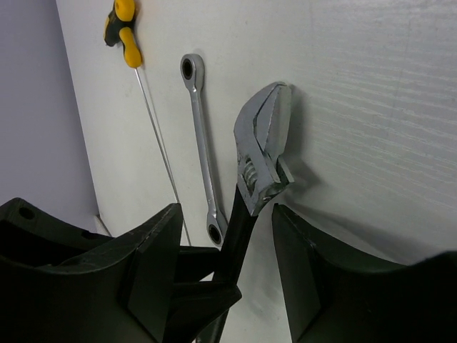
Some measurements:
1. If a detector's box for the yellow-black T-handle driver seen at [122, 29] landed squarely on the spanner seen at [260, 150], is the box displaced to the left or right of where it belongs?
right
2. Pulling a string tight with the yellow-black T-handle driver seen at [122, 29] as the anchor and the spanner seen at [260, 150] as the far end, which way does it stretch in the image, left or right?
right
3. Suppose a lens blur is added that grows stronger with distance from the camera. Which of the yellow-black T-handle driver seen at [122, 29] or the spanner seen at [260, 150] would be less blurred?
the spanner
